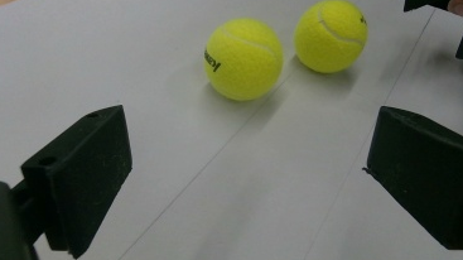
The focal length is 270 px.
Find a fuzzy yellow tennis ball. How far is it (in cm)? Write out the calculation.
Pixel: (244, 48)
Endpoints: (243, 19), (243, 100)
Span in the image = 100 - 19 = 81 px
Real span ~ 6.2 cm
Distance = focal length * real span / span in the image = 270 * 6.2 / 81 = 20.7 cm
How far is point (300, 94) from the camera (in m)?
0.263
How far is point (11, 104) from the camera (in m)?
0.222
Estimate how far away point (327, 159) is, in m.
0.222
